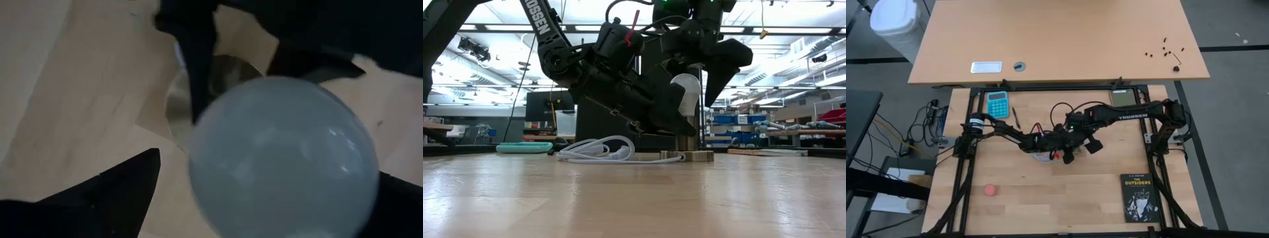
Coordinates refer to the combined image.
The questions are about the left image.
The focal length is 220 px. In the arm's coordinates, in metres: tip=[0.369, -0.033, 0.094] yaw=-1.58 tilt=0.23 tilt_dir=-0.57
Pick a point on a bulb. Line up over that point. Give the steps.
Bulb: at (284, 159)
Spot straight below the gripper: (233, 156)
Gap right in the picture ≈ 0.004 m
Gap up in the picture ≈ 0.016 m
Picture right, in the arm's axes = (cos(yaw), sin(yaw)) = (cos(-1.58), sin(-1.58)) = (-0.009, -1.000)
Picture up, in the arm's axes = (-sin(yaw), cos(yaw)) = (1.000, -0.009)
Move = gap right × picture right + gap up × picture up = 0.004 × (-0.009, -1.000) + 0.016 × (1.000, -0.009) = (0.016, -0.004) m
Target = tip + move = (0.369, -0.033) + (0.016, -0.004) = (0.385, -0.037) m
Length of the move = √(0.016² + (-0.004)²) = 0.016 m
Already lined up (within 0.02 m)? 0.016 < 0.02, so yes
